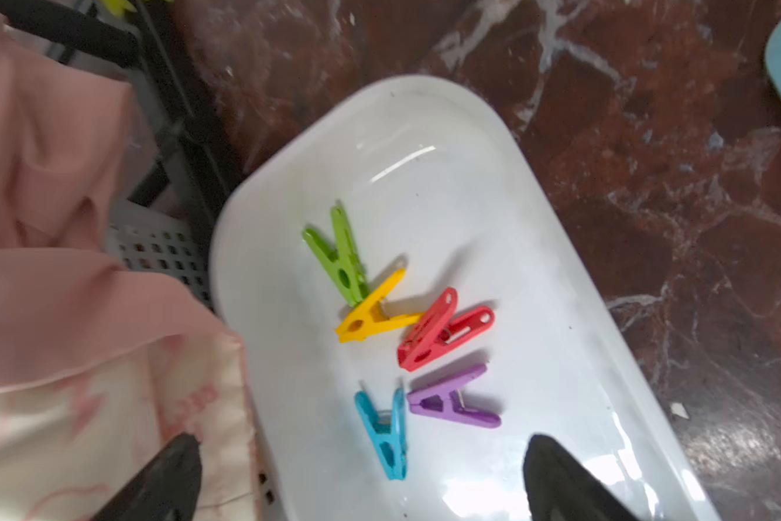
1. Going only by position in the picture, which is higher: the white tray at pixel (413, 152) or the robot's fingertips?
The white tray at pixel (413, 152) is higher in the picture.
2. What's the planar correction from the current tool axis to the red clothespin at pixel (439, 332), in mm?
Shift 42 mm to the right and 55 mm down.
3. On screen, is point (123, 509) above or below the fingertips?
In the image, point (123, 509) is below the fingertips.
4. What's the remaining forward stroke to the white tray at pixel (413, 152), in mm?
Roughly 148 mm ahead of the tips.
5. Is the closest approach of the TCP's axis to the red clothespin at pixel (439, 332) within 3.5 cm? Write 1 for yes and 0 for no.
0
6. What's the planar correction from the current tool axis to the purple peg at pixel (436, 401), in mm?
The in-plane displacement from the gripper axis to the purple peg at pixel (436, 401) amounts to 42 mm to the right and 91 mm down.
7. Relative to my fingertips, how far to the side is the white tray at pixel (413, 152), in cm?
About 2.8 cm to the right.
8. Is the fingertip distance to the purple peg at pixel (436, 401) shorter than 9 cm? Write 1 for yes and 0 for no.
0
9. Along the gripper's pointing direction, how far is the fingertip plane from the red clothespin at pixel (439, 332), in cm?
About 10.4 cm along the axis.
